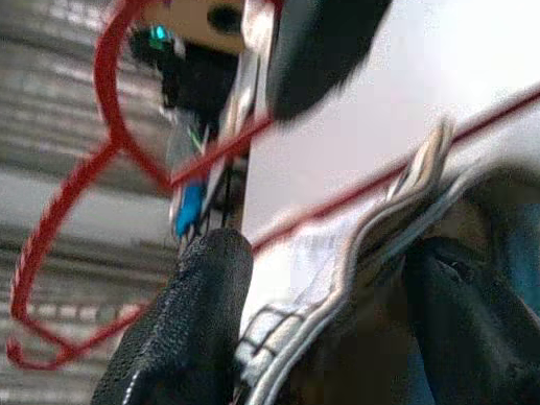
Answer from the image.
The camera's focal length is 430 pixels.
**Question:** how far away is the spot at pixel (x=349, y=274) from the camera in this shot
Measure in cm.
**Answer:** 7.9 centimetres

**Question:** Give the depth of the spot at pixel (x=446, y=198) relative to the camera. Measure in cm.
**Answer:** 9.1 centimetres

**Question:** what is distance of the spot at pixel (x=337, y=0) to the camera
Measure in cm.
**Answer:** 12.7 centimetres

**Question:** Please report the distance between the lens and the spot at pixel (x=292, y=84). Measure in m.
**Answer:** 0.148 metres

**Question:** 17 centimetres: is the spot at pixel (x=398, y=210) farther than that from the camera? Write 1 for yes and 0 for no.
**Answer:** 0

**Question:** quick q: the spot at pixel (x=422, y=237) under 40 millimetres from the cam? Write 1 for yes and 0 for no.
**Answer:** 0

